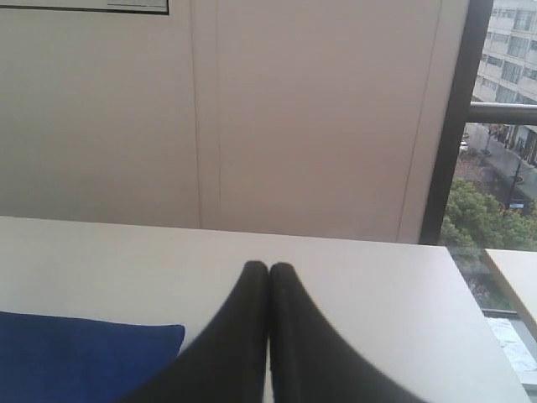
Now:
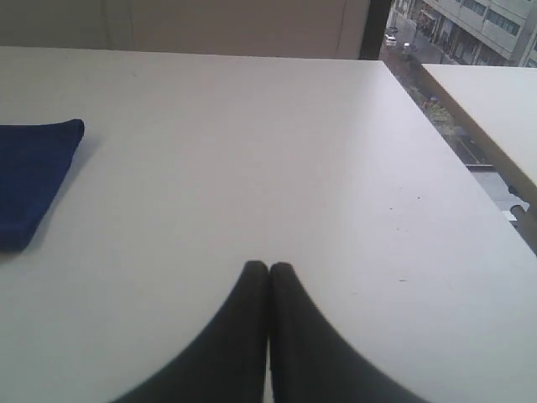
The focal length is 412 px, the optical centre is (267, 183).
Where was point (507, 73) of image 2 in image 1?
out of view
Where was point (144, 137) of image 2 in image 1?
hidden
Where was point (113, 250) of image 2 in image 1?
out of view
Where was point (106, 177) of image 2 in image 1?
hidden
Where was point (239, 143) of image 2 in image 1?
hidden
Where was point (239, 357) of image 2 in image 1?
on the gripper
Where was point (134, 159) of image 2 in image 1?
hidden
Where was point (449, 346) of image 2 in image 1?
out of view
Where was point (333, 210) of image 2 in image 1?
out of view
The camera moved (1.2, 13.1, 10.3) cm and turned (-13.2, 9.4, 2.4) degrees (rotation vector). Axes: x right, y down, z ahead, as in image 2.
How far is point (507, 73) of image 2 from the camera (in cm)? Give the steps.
Match in image 1: out of view, so can't triangulate
Depth ≈ 72.9 cm
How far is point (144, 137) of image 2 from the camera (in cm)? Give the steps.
Match in image 1: hidden, so can't triangulate
Depth ≈ 47.9 cm
